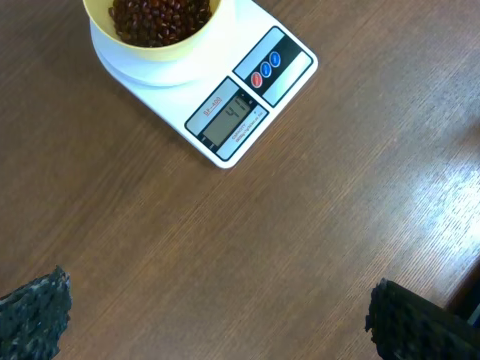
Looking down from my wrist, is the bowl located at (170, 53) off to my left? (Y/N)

Y.

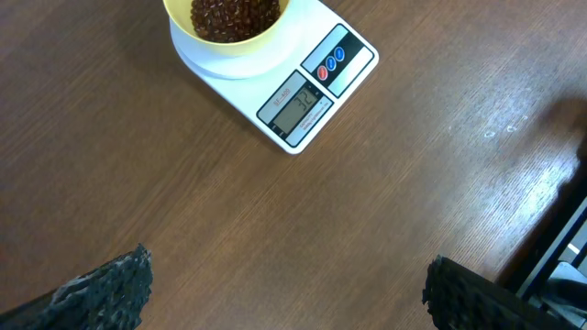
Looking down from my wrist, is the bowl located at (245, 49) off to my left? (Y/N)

Y.

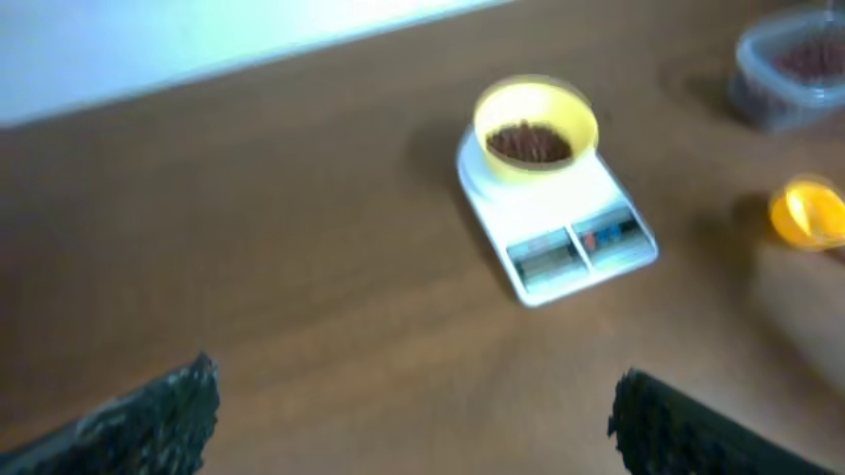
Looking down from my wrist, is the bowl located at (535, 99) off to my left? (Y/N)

N.

